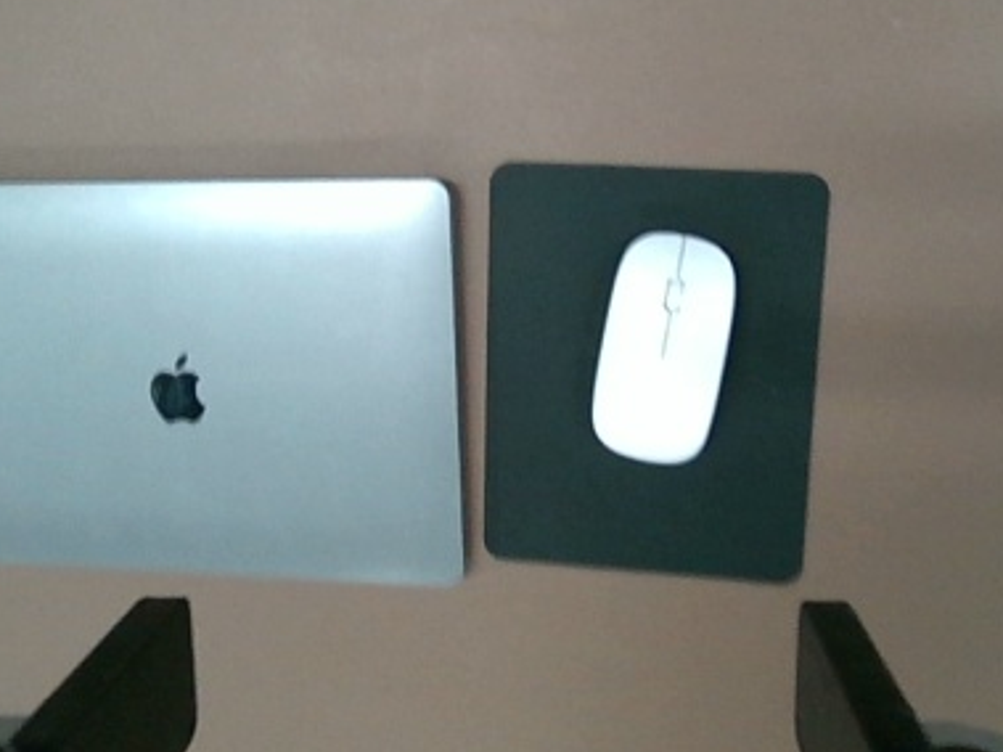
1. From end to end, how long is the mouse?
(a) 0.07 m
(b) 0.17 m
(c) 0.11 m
c
